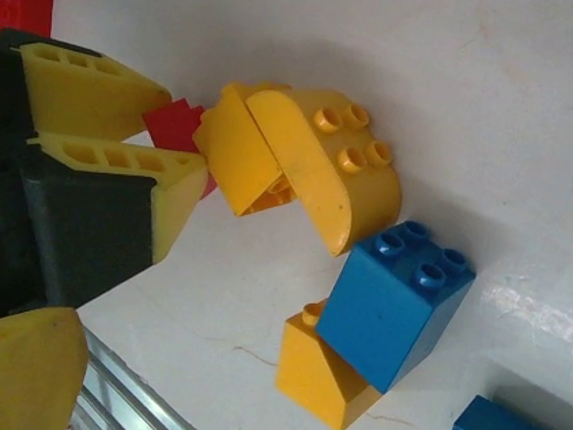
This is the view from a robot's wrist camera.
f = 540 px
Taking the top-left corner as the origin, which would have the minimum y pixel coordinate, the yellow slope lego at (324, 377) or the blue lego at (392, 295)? the blue lego
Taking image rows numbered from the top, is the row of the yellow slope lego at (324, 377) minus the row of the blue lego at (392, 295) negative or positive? positive
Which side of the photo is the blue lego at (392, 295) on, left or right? right
